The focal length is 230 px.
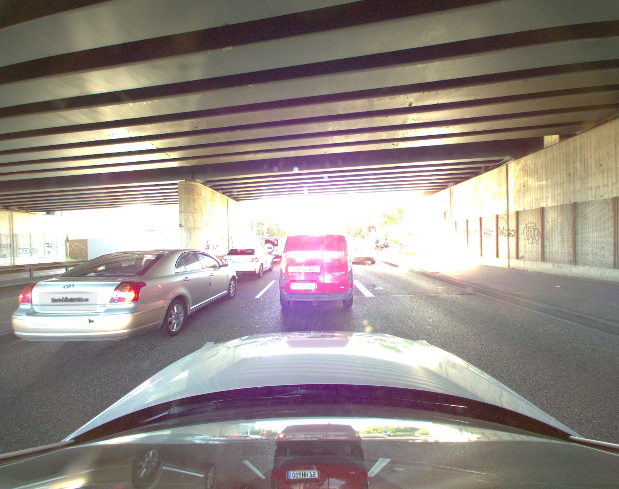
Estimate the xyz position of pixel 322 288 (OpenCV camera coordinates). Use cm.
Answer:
(20, 101, 517)

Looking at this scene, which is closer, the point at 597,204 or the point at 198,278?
the point at 198,278

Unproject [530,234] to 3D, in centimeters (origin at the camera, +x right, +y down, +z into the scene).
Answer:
(856, -33, 917)

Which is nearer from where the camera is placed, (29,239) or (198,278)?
(198,278)

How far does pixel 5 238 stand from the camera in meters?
19.4

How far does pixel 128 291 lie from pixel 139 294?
0.13 meters

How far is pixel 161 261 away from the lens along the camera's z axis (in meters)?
3.93

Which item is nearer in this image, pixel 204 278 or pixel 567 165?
pixel 204 278

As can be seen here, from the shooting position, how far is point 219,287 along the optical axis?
18.8 feet

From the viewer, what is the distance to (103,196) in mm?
17669

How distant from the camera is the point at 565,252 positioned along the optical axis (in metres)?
7.88

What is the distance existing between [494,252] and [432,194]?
8864mm

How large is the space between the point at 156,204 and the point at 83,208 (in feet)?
26.7

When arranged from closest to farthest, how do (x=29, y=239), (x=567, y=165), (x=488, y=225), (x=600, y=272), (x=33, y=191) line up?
(x=600, y=272) → (x=567, y=165) → (x=488, y=225) → (x=33, y=191) → (x=29, y=239)

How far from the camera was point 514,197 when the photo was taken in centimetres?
989

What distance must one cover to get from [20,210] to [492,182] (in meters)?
39.2

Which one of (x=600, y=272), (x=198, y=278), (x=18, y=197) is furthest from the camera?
(x=18, y=197)

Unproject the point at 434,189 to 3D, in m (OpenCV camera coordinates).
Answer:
(9.28, -4.04, 17.82)

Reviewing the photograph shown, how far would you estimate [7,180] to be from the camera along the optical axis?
40.4ft

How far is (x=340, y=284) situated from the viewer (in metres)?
5.20

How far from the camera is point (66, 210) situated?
2310cm

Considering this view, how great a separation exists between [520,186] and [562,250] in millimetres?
3030

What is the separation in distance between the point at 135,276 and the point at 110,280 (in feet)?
0.92
